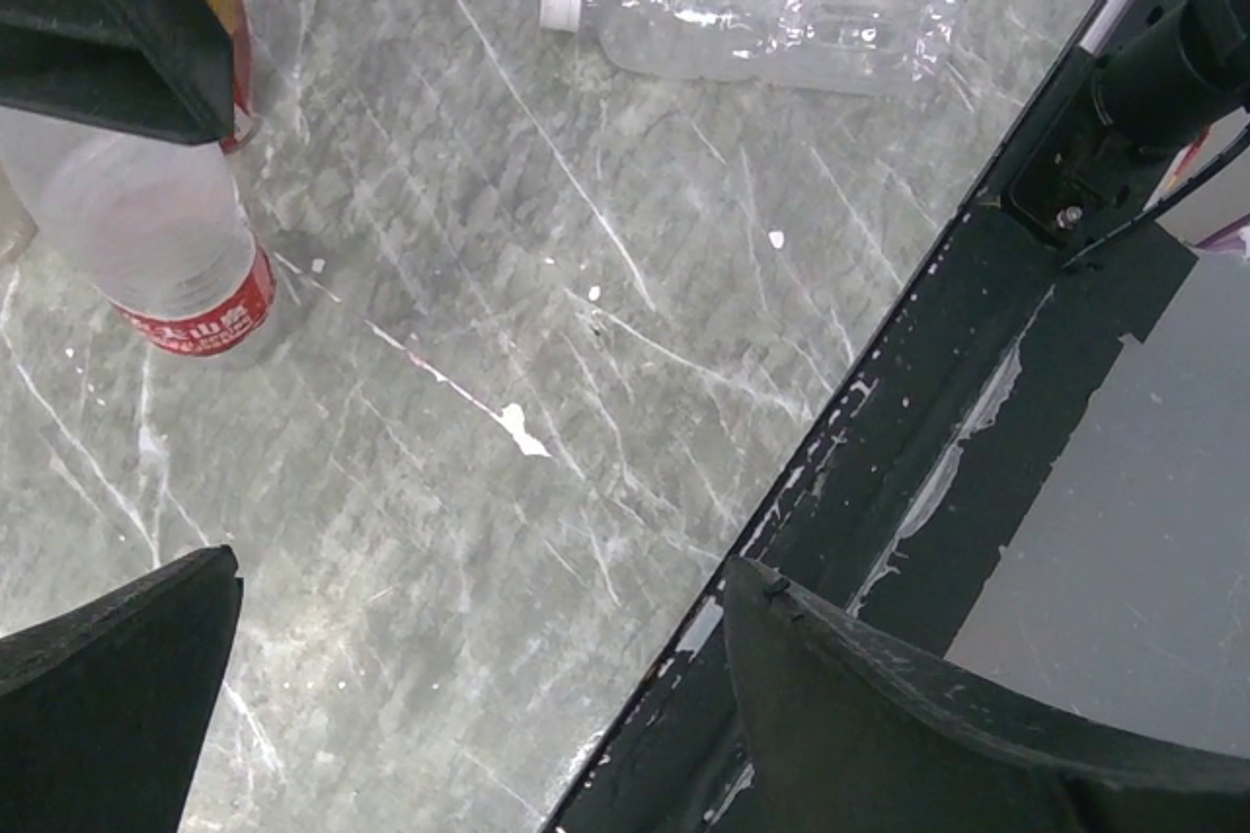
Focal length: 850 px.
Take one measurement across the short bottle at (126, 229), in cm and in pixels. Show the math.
True size ≈ 6.3 cm
Endpoints: (65, 259), (235, 179)
Size in the image = sqrt((235 - 65)^2 + (259 - 179)^2) = 188 px
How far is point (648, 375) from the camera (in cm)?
43.8
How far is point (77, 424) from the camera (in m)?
0.406
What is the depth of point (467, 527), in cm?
41.8
